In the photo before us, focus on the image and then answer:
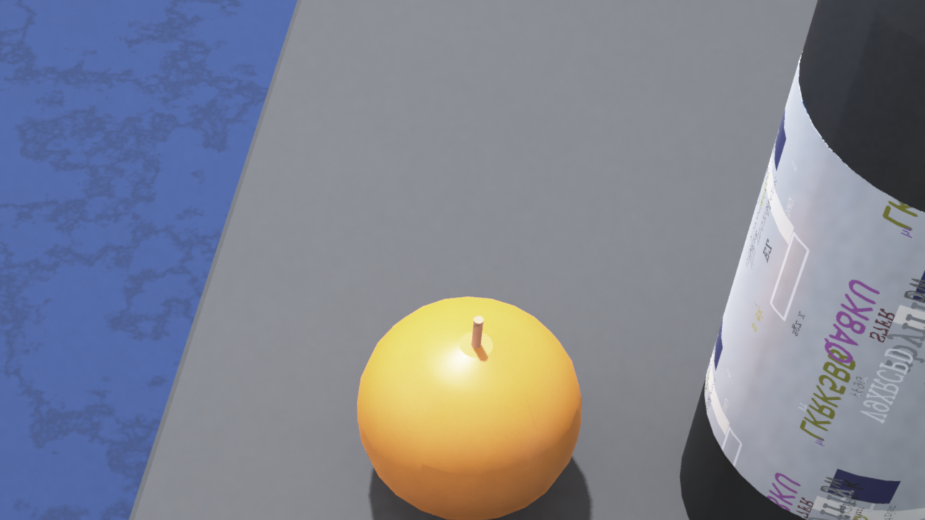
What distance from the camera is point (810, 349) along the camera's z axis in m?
0.334

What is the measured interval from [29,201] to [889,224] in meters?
1.121

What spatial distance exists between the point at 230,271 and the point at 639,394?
13.2cm

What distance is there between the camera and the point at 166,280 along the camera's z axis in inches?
49.80

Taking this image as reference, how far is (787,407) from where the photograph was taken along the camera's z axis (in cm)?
35.1

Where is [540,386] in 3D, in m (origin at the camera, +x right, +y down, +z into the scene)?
(0.020, 0.032, 0.382)

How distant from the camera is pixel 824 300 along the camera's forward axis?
322mm

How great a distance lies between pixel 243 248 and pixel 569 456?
13.7cm

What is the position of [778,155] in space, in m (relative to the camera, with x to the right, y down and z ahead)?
(0.069, -0.023, 0.328)

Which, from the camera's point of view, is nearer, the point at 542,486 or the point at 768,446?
the point at 768,446

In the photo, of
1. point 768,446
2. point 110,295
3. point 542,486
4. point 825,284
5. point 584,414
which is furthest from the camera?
point 110,295

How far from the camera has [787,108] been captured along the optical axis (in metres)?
0.324

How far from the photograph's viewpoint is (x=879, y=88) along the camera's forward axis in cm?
28.2

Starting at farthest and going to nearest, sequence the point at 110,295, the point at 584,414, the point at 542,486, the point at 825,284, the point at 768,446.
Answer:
the point at 110,295
the point at 584,414
the point at 542,486
the point at 768,446
the point at 825,284

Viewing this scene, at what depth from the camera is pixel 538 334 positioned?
0.392m

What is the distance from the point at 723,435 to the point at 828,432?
0.040 metres

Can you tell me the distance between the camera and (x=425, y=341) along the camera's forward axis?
38.5 centimetres

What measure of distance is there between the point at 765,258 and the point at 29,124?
1.147 meters

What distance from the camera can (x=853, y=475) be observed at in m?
0.354

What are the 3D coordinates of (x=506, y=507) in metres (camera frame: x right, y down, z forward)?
(0.011, 0.064, 0.388)

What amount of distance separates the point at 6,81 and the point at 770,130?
3.440 feet
